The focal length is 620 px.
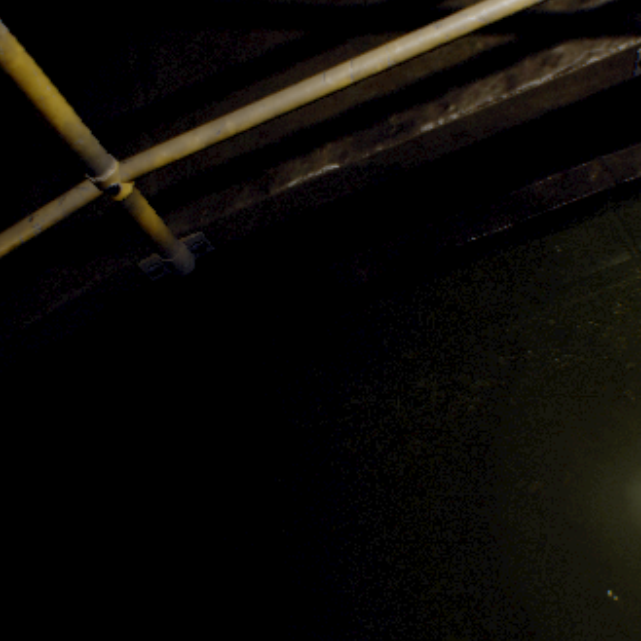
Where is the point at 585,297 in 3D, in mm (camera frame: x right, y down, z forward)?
(891, -98, 2184)

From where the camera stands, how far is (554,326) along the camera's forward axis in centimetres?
217

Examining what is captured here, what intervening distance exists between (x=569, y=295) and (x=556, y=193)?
0.35m

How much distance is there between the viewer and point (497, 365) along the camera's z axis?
216 centimetres

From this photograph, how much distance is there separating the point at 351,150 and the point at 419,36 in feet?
1.10

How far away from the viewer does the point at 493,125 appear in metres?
1.45

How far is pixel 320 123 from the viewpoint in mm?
1495

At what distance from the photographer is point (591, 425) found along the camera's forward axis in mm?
2008

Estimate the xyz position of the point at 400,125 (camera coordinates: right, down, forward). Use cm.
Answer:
(18, -46, 143)

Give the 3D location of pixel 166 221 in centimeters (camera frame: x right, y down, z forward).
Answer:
(-38, -25, 148)

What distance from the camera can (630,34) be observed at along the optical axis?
4.50 ft

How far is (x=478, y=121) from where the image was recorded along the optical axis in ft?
4.68

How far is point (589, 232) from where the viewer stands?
214 centimetres

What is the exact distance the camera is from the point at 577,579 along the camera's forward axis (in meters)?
1.85

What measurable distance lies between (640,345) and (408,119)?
116 cm
